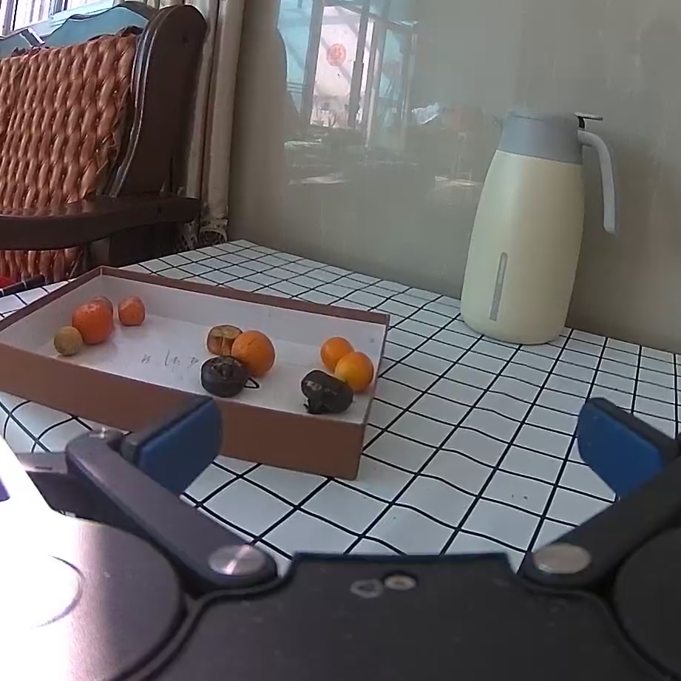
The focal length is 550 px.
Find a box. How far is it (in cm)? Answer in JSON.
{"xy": [125, 382], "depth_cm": 35.1}
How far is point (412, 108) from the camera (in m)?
0.787
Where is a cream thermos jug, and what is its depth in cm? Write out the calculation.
Location: (527, 228)
Opposite edges: (516, 342), (571, 114)
Span in the image = sqrt((571 - 516)**2 + (342 - 114)**2) = 235 px
True span ~ 26.8 cm
Distance from the camera = focal length * true span / span in the image = 550 * 26.8 / 235 = 62.7 cm
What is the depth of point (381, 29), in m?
0.787
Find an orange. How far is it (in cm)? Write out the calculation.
Location: (252, 349)
Opposite edges: (238, 335), (271, 367)
Span in the image = sqrt((271 - 238)**2 + (367 - 335)**2) = 46 px
True span ~ 4.0 cm
Distance from the camera = focal length * true span / span in the image = 550 * 4.0 / 46 = 47.8 cm
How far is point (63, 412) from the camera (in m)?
0.363
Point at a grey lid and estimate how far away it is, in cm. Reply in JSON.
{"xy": [535, 135], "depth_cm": 58.6}
